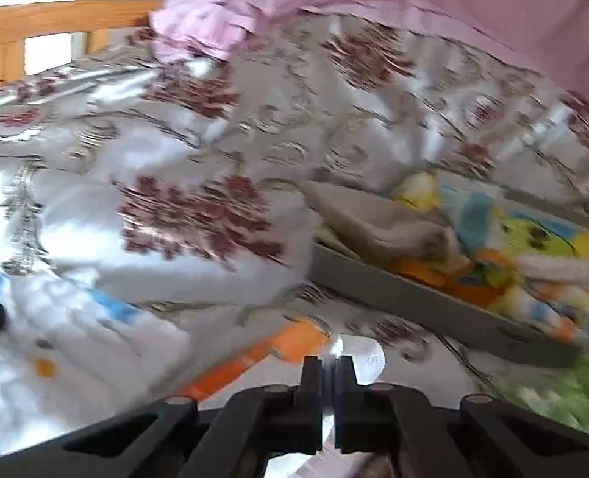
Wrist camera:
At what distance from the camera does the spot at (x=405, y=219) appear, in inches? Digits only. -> 14.2
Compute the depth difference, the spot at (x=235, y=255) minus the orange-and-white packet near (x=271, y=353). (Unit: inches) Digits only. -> 4.4
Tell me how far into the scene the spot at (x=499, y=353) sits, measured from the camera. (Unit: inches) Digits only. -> 11.1
